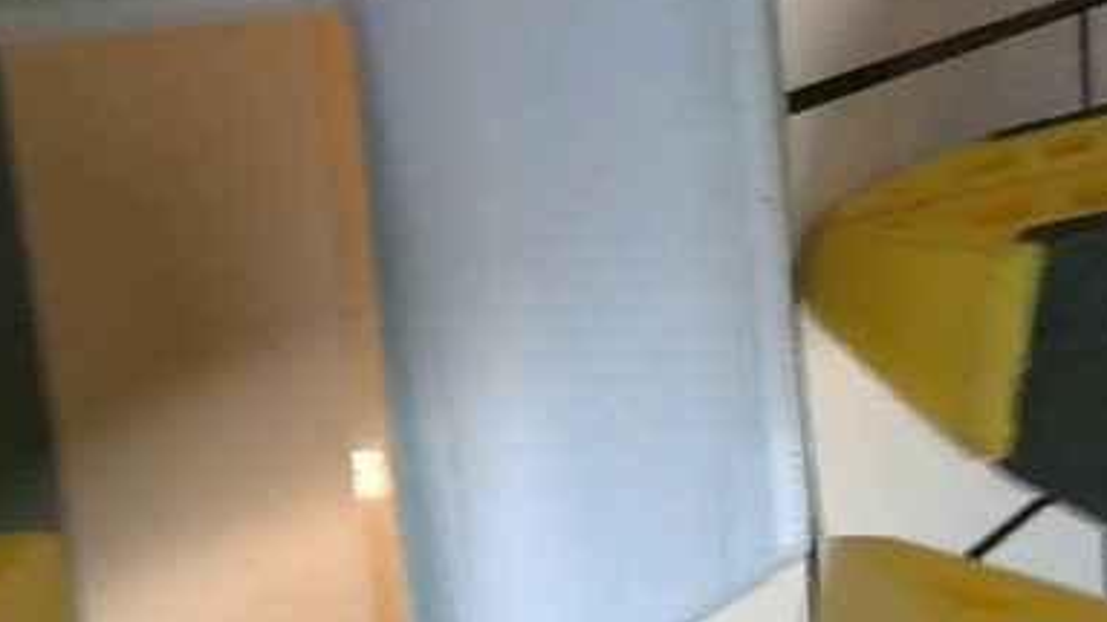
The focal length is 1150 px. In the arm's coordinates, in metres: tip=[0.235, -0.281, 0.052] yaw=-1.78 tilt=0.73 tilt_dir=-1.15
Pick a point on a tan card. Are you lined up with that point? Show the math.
Tan card: at (203, 342)
Where the gripper would land if lowered vertically: (258, 482)
Error right in the image ≈ -0.006 m
Error up in the image ≈ 0.015 m
Image right, in the arm's axes = (cos(yaw), sin(yaw)) = (cos(-1.78), sin(-1.78)) = (-0.208, -0.978)
Image up, in the arm's axes = (-sin(yaw), cos(yaw)) = (0.978, -0.208)
Move = error right * image right + error up * image up = -0.006 * (-0.208, -0.978) + 0.015 * (0.978, -0.208) = (0.016, 0.003) m
Goal = tip + move = (0.235, -0.281) + (0.016, 0.003) = (0.251, -0.278) m
Distance to move = sqrt(0.016^2 + 0.003^2) = 0.016 m
Lined up (within 0.02 m)? 0.016 < 0.02, so yes
